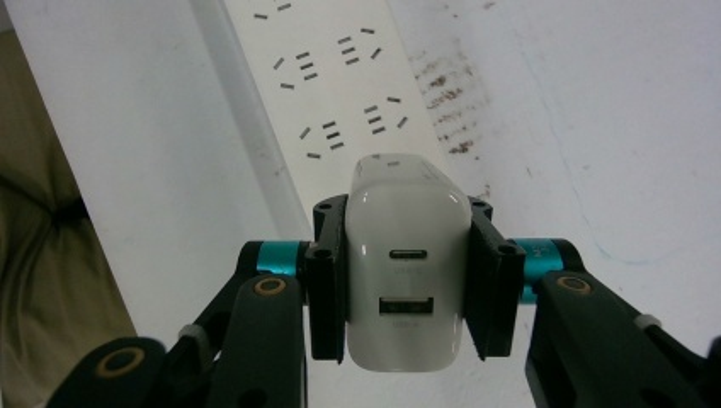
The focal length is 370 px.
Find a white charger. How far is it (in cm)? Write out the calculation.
Position in the image: (408, 208)
Endpoints: (349, 263), (465, 263)
Size in the image = 465 - 349 = 116 px
Physical size: about 2.8 cm
Depth = focal length * physical size / size in the image = 370 * 2.8 / 116 = 8.9 cm
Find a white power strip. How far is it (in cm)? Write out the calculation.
Position in the image: (322, 46)
Endpoints: (267, 111), (405, 60)
Size in the image = sqrt((405 - 267)^2 + (111 - 60)^2) = 147 px
Physical size: about 8.4 cm
Depth = focal length * physical size / size in the image = 370 * 8.4 / 147 = 21.1 cm
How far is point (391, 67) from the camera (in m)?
0.21
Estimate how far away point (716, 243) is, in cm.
24.6
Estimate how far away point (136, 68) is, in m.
0.23
